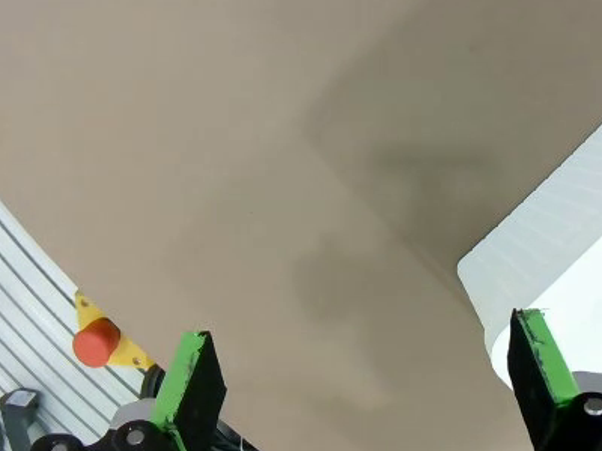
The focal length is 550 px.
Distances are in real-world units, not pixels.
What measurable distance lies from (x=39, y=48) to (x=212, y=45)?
0.164 m

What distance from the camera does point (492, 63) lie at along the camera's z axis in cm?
33.0

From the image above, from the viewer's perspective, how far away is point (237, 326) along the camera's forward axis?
39.5cm

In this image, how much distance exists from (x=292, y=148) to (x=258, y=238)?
0.067 meters

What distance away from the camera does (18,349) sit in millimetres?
582

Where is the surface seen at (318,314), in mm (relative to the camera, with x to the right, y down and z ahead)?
(11, 63, 380)

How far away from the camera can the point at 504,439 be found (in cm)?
36.2

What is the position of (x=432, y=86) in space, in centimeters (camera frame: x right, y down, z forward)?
(8.5, -9.1, 34.2)

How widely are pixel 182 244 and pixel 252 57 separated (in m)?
0.143

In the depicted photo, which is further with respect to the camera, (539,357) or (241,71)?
(241,71)

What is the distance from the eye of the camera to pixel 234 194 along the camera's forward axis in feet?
1.258

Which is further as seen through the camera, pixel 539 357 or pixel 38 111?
pixel 38 111

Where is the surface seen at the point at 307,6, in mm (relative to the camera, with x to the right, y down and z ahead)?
(2, -149, 355)

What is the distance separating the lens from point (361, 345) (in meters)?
0.376

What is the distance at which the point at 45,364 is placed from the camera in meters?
0.587

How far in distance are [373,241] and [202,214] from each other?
0.124m

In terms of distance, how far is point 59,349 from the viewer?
57.9 centimetres

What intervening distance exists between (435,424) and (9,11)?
0.488 metres

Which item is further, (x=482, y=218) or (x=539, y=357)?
(x=482, y=218)

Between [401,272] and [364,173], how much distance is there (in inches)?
2.79

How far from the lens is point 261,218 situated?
14.99 inches
